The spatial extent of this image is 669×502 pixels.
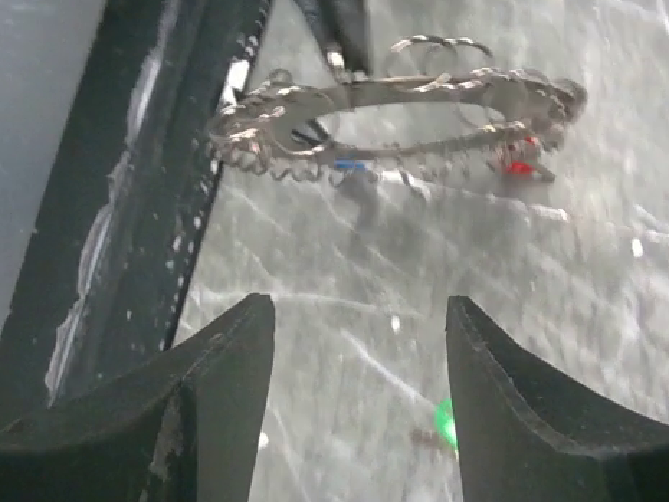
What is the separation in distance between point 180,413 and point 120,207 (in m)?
0.358

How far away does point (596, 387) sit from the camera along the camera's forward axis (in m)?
0.334

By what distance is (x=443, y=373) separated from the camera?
356 millimetres

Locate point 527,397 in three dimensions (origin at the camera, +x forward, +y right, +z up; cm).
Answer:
(8.3, 2.6, -2.0)

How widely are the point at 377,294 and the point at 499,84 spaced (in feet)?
0.647

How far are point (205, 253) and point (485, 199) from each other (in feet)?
0.586

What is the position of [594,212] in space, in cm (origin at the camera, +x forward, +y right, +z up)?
(34.4, 14.8, 2.2)

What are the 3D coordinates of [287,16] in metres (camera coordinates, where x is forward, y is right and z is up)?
(0.410, -0.031, 0.155)

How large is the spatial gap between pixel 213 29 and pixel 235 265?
0.160 metres

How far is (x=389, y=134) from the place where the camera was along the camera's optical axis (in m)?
0.380

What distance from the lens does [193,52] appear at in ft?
1.380

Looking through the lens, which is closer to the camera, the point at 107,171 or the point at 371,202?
the point at 371,202

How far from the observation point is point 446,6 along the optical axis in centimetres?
38.2

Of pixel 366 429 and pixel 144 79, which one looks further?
pixel 144 79

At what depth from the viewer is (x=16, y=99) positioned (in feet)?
1.480

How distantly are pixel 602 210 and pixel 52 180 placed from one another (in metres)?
0.354

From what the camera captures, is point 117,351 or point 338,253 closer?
point 338,253

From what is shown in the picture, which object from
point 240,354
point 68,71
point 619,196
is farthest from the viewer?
point 68,71

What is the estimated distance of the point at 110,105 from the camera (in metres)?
0.429

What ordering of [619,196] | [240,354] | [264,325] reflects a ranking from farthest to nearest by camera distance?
1. [619,196]
2. [264,325]
3. [240,354]

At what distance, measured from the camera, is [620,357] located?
1.088 ft

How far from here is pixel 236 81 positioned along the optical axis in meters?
0.413

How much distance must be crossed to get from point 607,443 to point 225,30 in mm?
405
